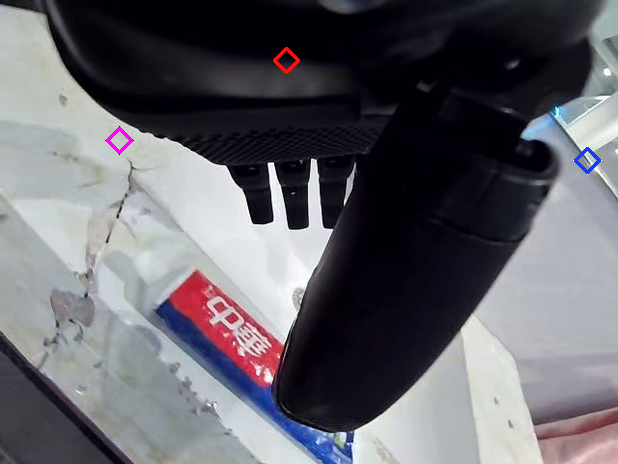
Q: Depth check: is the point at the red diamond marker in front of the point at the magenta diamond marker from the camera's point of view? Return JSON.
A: {"answer": true}
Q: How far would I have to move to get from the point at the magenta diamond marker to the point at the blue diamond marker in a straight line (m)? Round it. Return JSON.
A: {"answer_m": 0.60}
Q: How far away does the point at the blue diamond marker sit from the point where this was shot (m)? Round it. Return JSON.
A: {"answer_m": 0.44}
